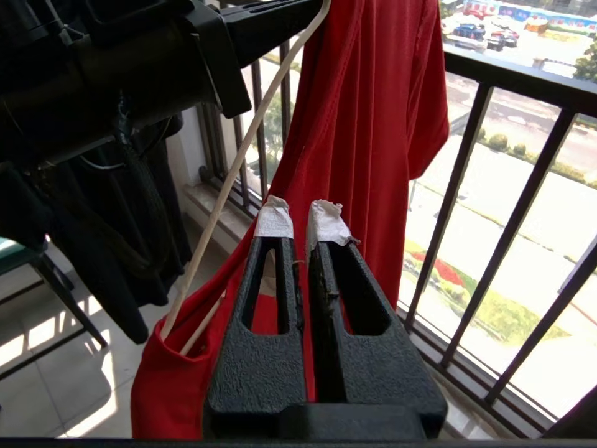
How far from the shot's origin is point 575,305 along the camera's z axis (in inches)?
30.23

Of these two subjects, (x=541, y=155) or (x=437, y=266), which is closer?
(x=541, y=155)

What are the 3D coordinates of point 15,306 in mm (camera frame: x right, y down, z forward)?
(-1219, 355, 1629)

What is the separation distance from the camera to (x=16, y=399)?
4.393 feet

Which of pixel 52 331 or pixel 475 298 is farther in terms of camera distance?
pixel 52 331

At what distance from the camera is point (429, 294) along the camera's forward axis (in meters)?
1.096

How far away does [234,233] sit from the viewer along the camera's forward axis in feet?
5.188

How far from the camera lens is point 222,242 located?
174.8cm

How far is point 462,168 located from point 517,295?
0.296 metres

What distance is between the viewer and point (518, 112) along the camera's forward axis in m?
0.673

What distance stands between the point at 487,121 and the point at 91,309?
1596 mm

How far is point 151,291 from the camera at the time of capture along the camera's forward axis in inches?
37.93

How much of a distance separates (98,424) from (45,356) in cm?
38.9

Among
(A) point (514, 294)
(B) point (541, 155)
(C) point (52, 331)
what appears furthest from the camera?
(C) point (52, 331)

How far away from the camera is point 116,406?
4.364 ft

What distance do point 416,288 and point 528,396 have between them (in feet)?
1.132

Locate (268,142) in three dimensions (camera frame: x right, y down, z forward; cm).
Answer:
(-10.8, -29.4, 145.1)

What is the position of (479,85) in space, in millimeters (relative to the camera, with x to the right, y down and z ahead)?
(294, -227, 684)

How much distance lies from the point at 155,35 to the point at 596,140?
0.647 meters

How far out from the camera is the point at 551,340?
849mm

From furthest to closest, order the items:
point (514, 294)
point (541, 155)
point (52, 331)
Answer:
point (52, 331)
point (514, 294)
point (541, 155)

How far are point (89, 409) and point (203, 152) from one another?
1074mm

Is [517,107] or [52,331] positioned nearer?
[517,107]
